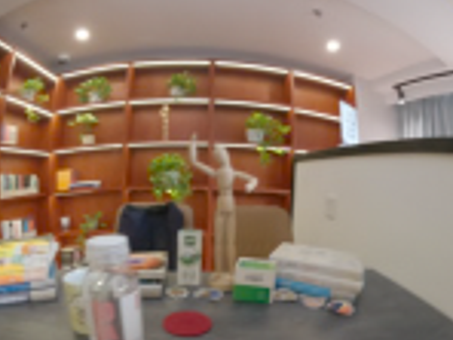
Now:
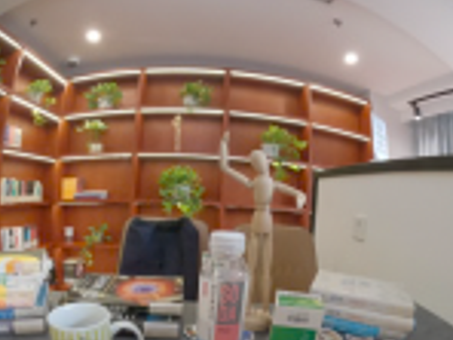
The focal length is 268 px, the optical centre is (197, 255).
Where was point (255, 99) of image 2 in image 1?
[240, 87]
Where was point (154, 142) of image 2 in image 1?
[143, 132]
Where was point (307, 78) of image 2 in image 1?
[290, 65]
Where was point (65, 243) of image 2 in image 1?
[62, 232]
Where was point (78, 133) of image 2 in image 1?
[70, 127]
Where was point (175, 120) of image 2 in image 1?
[163, 111]
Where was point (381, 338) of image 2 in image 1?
[332, 298]
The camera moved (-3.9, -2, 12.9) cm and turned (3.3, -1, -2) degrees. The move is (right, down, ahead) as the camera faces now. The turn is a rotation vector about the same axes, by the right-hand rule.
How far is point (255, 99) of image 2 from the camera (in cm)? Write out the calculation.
Same point in image 1: (240, 87)
Lens distortion: too large to triangulate
Depth by eye ~ 232.3 cm
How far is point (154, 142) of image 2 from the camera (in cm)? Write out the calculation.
Same point in image 1: (143, 132)
Lens distortion: too large to triangulate
Depth by eye ~ 239.9 cm
